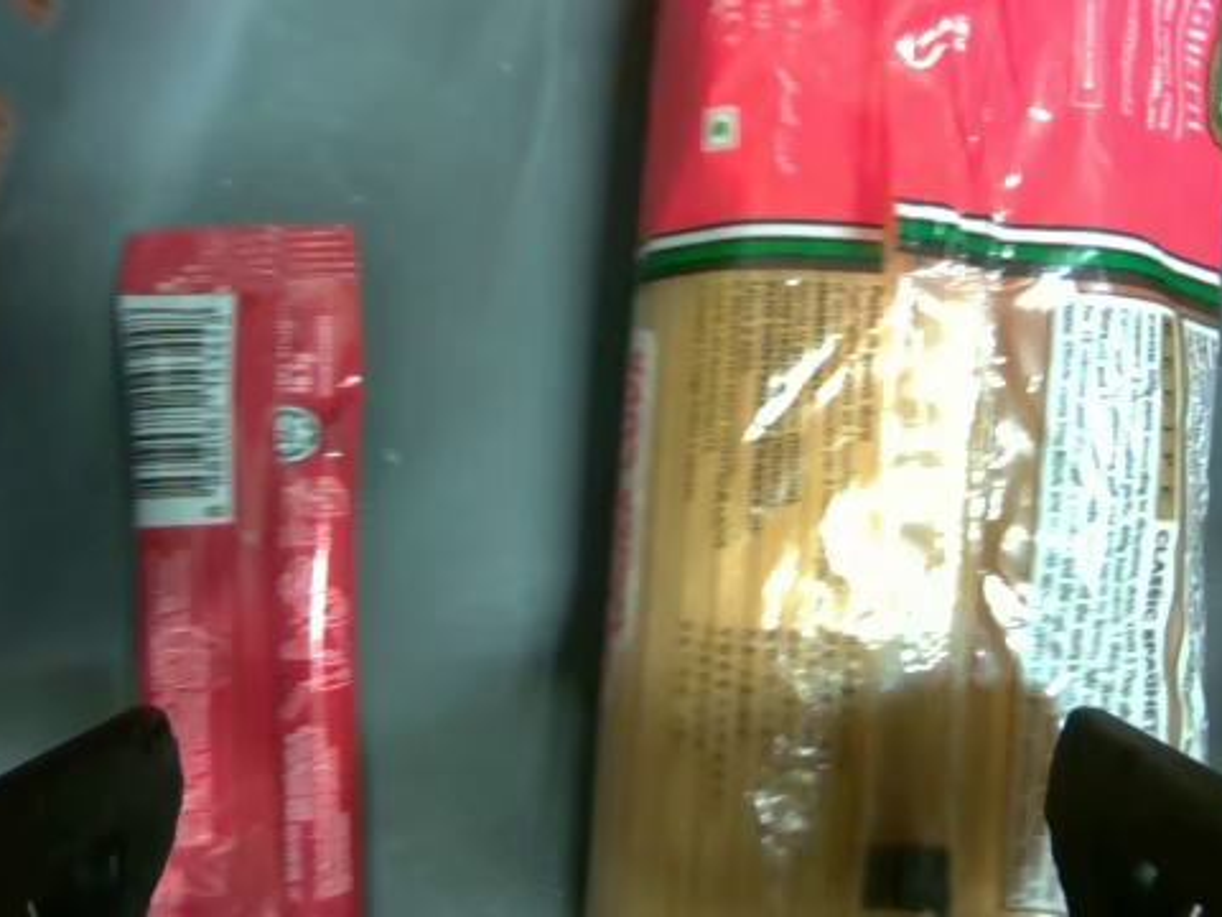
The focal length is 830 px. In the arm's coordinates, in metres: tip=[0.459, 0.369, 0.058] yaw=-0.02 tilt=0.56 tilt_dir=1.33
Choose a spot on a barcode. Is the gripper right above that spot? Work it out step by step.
Barcode: at (176, 327)
Spot straight below the gripper: (566, 701)
Gap right in the image ≈ -0.055 m
Gap up in the image ≈ 0.053 m
Image right, in the arm's axes = (cos(yaw), sin(yaw)) = (cos(-0.02), sin(-0.02)) = (1.000, -0.020)
Image up, in the arm's axes = (-sin(yaw), cos(yaw)) = (0.020, 1.000)
Move = gap right × image right + gap up × image up = -0.055 × (1.000, -0.020) + 0.053 × (0.020, 1.000) = (-0.054, 0.054) m
Goal = tip + move = (0.459, 0.369) + (-0.054, 0.054) = (0.405, 0.423) m
Length of the move = √((-0.054)² + 0.054²) = 0.076 m
Lined up (within 0.02 m)? 0.076 ≥ 0.02, so no
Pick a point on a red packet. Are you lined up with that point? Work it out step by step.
Red packet: at (238, 304)
Spot straight below the gripper: (566, 701)
Gap right in the image ≈ -0.047 m
Gap up in the image ≈ 0.056 m
Image right, in the arm's axes = (cos(yaw), sin(yaw)) = (cos(-0.02), sin(-0.02)) = (1.000, -0.020)
Image up, in the arm's axes = (-sin(yaw), cos(yaw)) = (0.020, 1.000)
Move = gap right × image right + gap up × image up = -0.047 × (1.000, -0.020) + 0.056 × (0.020, 1.000) = (-0.046, 0.057) m
Goal = tip + move = (0.459, 0.369) + (-0.046, 0.057) = (0.413, 0.426) m
Length of the move = √((-0.046)² + 0.057²) = 0.073 m
Lined up (within 0.02 m)? 0.073 ≥ 0.02, so no
